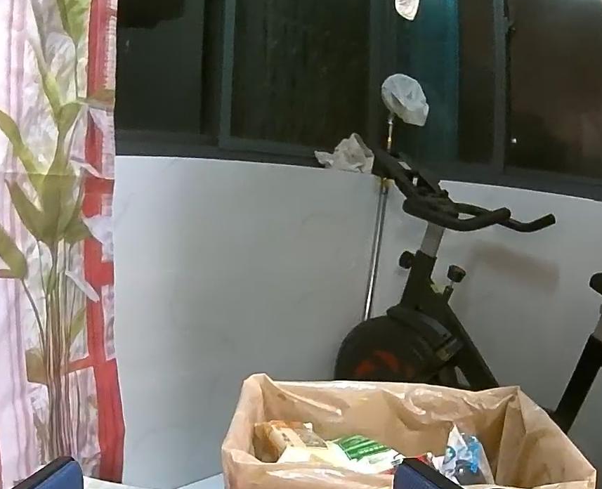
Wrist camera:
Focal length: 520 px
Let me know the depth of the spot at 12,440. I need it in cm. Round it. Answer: 62 cm or so.
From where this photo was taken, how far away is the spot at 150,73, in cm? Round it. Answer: Its depth is about 147 cm.
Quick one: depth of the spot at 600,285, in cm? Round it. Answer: Estimated at 114 cm.
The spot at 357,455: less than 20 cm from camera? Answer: nope
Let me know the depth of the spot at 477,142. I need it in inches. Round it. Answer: Its depth is about 72 in.
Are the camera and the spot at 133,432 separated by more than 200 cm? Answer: nope
